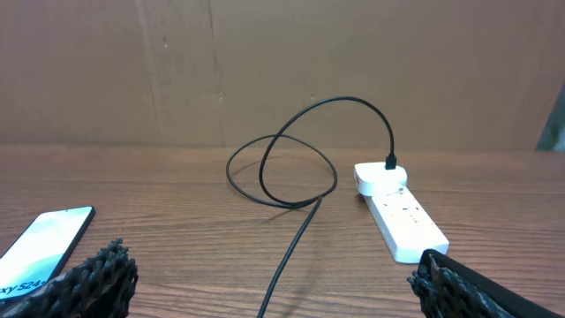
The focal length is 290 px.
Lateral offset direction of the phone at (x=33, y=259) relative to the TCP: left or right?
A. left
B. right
A
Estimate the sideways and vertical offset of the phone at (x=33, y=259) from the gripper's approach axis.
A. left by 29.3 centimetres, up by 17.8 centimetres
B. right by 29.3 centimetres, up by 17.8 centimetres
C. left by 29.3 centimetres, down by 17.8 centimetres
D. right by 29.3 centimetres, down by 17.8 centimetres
C
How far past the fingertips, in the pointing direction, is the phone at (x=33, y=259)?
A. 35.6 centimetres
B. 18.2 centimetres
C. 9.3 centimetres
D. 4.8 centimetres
B
